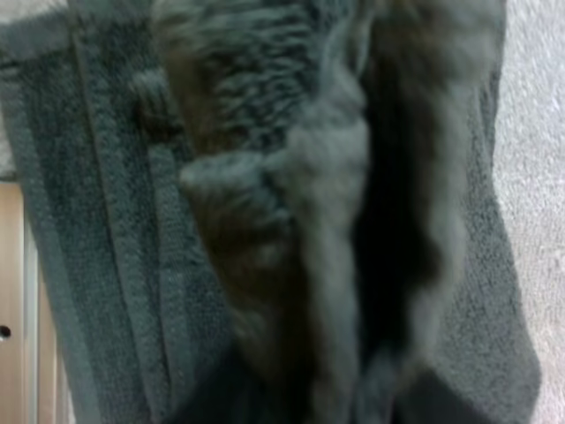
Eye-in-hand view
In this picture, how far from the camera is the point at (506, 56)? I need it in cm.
22.1 cm
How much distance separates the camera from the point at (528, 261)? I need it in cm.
24.7 cm
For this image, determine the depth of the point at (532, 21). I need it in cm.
21.9 cm
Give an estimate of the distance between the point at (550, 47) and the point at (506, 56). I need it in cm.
1.9 cm
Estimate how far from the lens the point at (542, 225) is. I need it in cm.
24.3 cm
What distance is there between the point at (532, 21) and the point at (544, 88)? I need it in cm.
2.8 cm
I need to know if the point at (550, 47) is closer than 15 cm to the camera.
no
